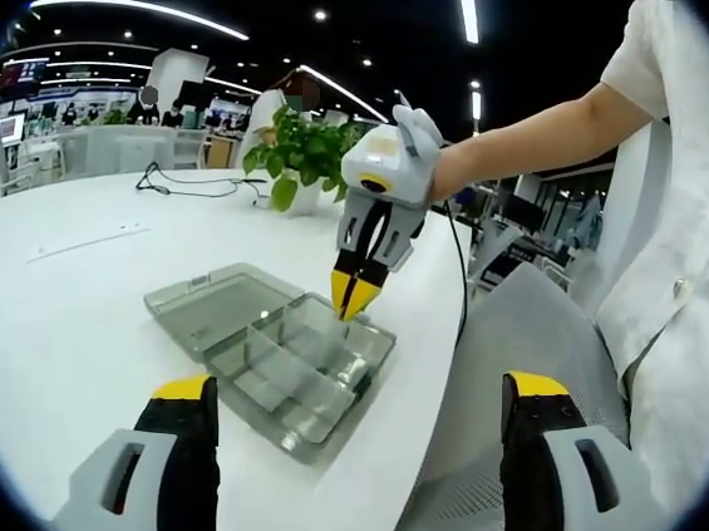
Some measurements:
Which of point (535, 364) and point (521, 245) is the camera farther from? point (521, 245)
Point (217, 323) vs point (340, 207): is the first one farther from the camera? No.
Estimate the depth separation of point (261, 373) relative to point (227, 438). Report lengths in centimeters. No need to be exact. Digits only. 7
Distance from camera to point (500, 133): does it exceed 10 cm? Yes.
